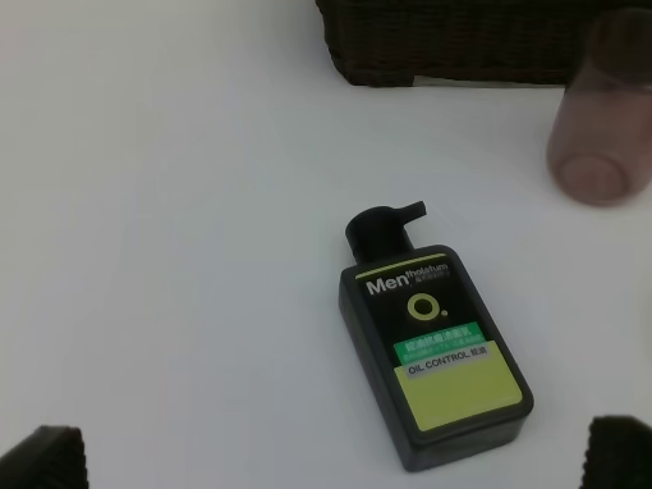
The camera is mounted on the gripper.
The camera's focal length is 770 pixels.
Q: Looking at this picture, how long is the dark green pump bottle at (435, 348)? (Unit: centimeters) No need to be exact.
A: 14cm
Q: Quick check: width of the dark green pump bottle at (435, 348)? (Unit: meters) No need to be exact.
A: 0.07m
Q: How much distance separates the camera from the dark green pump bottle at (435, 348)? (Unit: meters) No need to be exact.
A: 0.38m
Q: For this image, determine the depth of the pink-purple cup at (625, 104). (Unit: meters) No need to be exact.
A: 0.40m
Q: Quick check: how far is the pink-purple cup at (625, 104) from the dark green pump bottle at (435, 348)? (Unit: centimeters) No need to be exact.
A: 16cm
